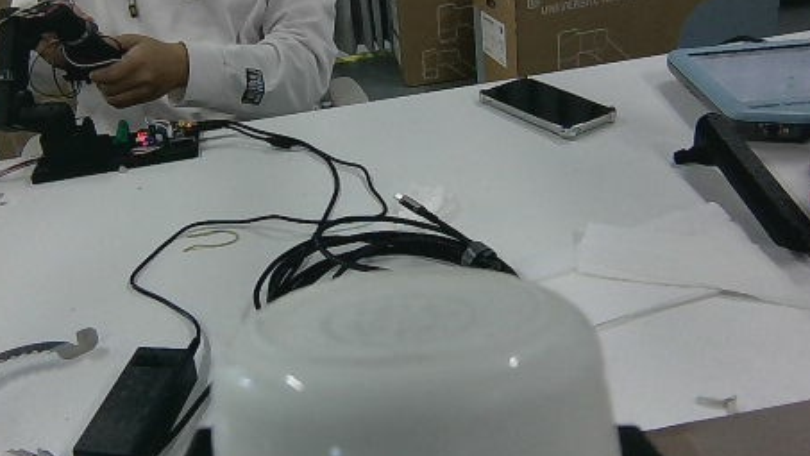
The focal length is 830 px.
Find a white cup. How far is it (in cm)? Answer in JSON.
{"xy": [415, 431], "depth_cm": 10.5}
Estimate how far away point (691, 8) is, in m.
2.628
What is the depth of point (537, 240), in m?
0.754
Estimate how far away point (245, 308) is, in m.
0.719
